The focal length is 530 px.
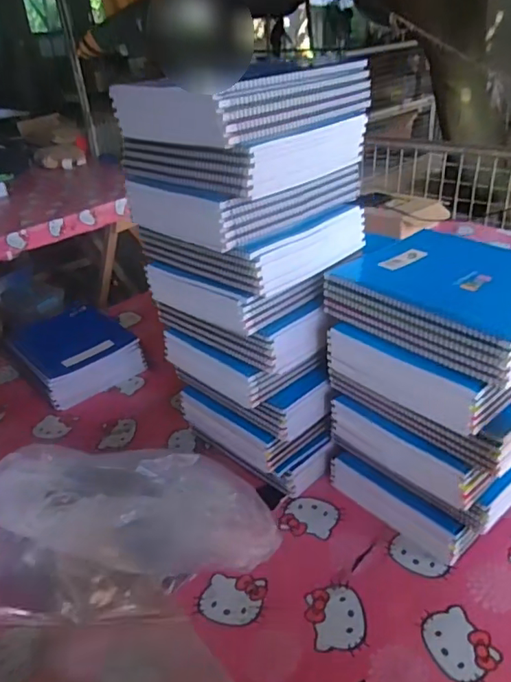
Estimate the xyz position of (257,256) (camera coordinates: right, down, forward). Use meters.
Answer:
(0.003, -0.099, 0.622)

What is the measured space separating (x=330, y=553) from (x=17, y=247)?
80.90 inches

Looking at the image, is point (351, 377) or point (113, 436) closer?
point (351, 377)

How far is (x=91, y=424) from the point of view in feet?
3.41

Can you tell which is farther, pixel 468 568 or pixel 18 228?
pixel 18 228

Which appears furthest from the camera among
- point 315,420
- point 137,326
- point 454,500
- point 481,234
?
point 481,234

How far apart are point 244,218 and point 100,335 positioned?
779mm

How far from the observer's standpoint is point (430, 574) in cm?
69.4

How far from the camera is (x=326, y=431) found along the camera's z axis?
81.1 cm

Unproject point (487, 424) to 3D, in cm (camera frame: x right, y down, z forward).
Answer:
(25.1, 9.0, 57.6)

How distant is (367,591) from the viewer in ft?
2.23

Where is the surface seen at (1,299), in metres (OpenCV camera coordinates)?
(-1.214, -0.198, 2.542)

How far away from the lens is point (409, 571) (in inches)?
27.50

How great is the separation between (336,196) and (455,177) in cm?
133.1

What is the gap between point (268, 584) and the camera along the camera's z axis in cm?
69.8

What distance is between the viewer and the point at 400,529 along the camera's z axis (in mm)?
750

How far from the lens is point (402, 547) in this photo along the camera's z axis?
728 millimetres

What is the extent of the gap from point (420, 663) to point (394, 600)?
77 millimetres

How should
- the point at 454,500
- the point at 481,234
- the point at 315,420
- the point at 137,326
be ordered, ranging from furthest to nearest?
the point at 481,234 → the point at 137,326 → the point at 315,420 → the point at 454,500

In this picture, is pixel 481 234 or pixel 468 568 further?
pixel 481 234

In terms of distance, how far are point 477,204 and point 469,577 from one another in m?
1.48

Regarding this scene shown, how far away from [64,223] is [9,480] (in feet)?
6.58

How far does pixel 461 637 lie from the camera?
2.031ft
